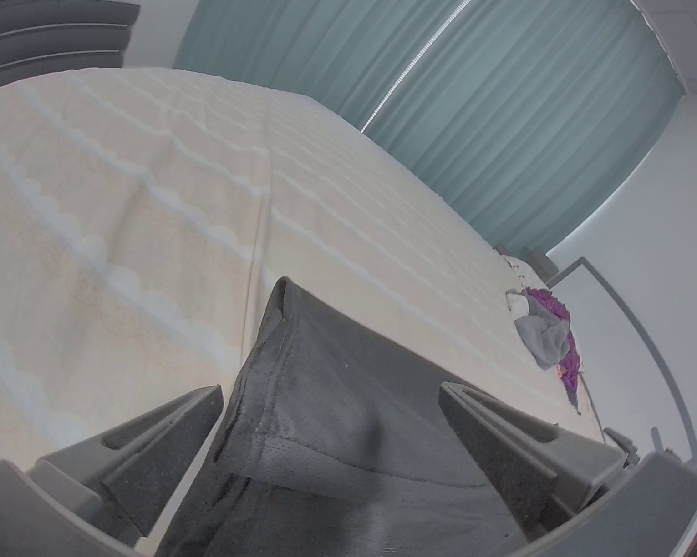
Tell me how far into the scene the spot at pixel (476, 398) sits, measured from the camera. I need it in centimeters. 7.5 centimeters.
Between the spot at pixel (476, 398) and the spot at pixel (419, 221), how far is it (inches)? Close to 20.1 inches.
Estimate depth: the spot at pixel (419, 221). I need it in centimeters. Roughly 53.7 centimeters.
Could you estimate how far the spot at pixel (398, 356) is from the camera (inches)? Roughly 7.7 inches.
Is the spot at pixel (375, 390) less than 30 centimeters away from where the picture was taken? yes
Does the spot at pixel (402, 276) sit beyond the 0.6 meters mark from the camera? no
